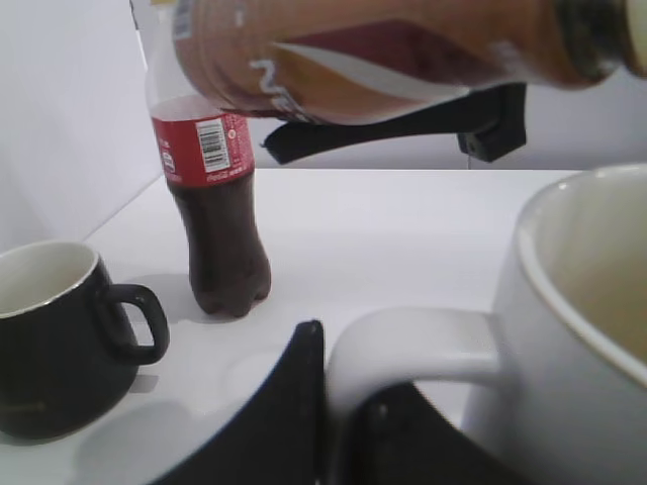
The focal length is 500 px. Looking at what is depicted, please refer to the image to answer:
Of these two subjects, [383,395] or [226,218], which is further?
[226,218]

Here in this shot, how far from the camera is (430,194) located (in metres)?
0.54

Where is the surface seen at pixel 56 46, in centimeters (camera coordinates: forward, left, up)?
(46.5, 24.8, 16.5)

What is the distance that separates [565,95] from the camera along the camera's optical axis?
0.56 m

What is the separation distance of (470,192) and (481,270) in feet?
0.49

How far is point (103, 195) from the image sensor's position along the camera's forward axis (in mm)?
536

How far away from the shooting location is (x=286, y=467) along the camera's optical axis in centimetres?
6.4

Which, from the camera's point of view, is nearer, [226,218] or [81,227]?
[226,218]

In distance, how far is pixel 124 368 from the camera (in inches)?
12.26

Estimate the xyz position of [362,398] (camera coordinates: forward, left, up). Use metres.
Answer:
(0.084, -0.007, -0.029)

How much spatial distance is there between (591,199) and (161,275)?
0.39 meters

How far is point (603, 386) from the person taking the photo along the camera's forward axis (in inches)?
2.54

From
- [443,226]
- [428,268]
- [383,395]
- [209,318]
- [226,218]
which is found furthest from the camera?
[443,226]

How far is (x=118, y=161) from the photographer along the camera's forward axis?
22.05 inches

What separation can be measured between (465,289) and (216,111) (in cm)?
22.6

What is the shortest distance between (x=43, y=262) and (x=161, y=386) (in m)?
0.11

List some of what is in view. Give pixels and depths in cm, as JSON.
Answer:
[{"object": "cola bottle", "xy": [211, 203], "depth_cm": 33.0}]

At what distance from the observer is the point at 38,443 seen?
0.29 metres
